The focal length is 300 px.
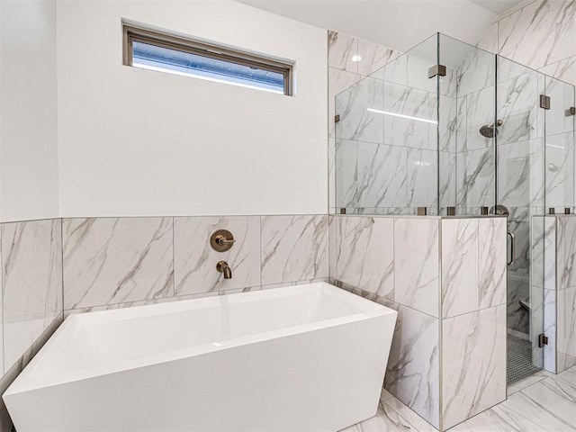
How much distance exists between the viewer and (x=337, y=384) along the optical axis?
5.02 ft

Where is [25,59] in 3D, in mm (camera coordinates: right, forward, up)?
(-1153, 1329, 686)

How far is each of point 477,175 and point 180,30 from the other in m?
2.08

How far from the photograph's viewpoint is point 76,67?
1741 millimetres

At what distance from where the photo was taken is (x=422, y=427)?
1605 millimetres

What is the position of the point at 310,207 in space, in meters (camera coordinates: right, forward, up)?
(0.18, 2.43, 0.07)

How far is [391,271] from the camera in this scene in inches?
73.3

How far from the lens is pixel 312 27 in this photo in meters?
2.41

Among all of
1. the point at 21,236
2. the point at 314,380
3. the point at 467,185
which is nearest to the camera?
the point at 21,236

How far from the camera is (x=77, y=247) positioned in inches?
69.4

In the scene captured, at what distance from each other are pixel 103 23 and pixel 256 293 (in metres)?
1.94

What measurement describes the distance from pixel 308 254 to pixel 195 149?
3.76 feet

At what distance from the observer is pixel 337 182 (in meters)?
2.50

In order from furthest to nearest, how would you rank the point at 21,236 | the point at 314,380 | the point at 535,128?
the point at 535,128 > the point at 314,380 > the point at 21,236

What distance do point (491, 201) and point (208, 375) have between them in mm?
1792

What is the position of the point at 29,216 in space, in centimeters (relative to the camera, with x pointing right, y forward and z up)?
(-113, 132, 0)

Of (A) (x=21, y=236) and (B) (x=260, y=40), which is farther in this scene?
(B) (x=260, y=40)

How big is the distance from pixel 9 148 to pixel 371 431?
2.11 m

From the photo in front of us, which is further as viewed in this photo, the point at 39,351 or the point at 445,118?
the point at 445,118

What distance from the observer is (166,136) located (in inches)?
76.4

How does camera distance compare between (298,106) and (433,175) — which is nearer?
(433,175)

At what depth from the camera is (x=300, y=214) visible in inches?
93.8

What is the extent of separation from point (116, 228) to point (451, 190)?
1.96 metres
